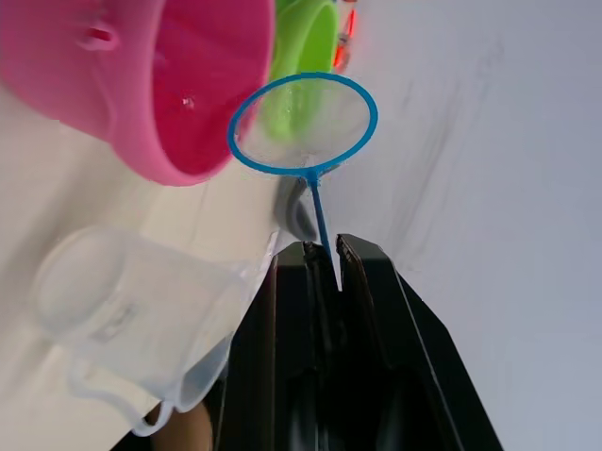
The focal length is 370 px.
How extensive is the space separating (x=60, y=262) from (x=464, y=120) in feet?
2.270

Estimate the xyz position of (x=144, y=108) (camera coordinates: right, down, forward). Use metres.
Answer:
(-0.055, -0.041, 0.130)

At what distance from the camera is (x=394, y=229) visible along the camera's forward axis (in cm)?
76.6

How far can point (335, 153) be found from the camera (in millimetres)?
182

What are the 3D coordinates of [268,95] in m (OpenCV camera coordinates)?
(-0.019, -0.078, 0.221)

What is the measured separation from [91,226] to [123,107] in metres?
0.183

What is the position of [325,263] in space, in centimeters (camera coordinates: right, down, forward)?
(0.5, 0.8, 8.0)

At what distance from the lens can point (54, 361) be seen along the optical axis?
0.290 m

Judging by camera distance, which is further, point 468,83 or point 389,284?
point 468,83

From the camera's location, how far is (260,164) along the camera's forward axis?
0.636 feet

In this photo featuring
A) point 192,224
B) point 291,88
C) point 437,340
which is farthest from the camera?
point 192,224

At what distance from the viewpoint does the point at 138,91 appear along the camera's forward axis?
12.7 cm

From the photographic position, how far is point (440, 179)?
2.396ft

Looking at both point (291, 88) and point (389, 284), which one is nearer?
point (389, 284)

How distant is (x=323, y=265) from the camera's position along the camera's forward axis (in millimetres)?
80

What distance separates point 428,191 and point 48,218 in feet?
2.146

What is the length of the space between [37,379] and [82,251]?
10.6 cm

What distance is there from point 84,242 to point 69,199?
0.135 ft

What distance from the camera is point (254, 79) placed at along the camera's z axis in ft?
0.663

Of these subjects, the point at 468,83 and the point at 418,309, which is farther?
the point at 468,83

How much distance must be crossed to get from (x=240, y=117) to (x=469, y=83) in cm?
62.5

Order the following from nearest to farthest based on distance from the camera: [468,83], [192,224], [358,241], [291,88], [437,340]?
[437,340] < [358,241] < [291,88] < [192,224] < [468,83]

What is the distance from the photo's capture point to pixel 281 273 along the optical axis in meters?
0.072
